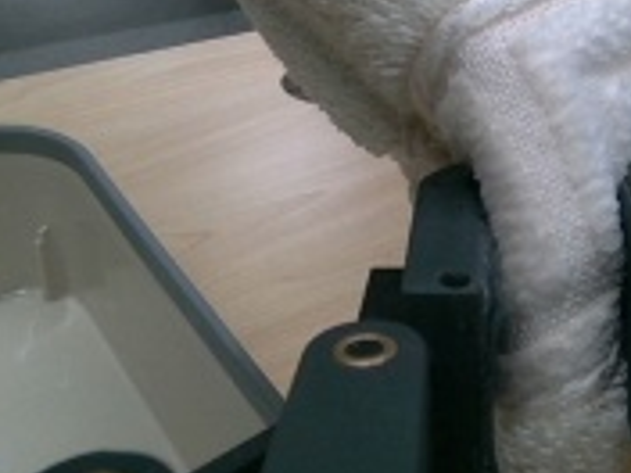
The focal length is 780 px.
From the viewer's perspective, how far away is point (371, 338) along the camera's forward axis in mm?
71

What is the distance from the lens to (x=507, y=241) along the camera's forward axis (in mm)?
89

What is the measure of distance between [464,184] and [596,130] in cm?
1.8

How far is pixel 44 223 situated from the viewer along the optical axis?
364 mm

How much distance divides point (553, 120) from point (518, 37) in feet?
0.035

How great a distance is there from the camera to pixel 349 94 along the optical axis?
111mm

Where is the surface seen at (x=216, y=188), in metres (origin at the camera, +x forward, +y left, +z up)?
(0.460, 0.053, 0.028)

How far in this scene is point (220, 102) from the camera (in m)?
0.525

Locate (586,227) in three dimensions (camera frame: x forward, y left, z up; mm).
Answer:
(88, -32, 1)

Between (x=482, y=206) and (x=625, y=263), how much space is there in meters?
0.019

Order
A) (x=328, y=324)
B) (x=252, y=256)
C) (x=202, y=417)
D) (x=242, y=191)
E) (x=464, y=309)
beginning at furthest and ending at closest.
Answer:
(x=242, y=191) > (x=252, y=256) > (x=328, y=324) > (x=202, y=417) > (x=464, y=309)

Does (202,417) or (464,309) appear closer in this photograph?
(464,309)

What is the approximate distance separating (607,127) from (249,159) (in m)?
0.397

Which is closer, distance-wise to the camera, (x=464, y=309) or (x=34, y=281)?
(x=464, y=309)

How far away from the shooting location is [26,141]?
1.119 ft

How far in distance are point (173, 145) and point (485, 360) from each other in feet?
1.407

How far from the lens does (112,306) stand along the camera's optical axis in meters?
0.346

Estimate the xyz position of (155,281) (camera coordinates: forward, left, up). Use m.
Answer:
(0.294, 0.054, -0.015)

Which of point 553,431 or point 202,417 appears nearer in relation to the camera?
point 553,431

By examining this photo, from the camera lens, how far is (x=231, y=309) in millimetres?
391

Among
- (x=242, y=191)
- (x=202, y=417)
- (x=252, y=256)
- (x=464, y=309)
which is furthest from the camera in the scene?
(x=242, y=191)

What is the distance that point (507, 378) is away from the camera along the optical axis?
91mm
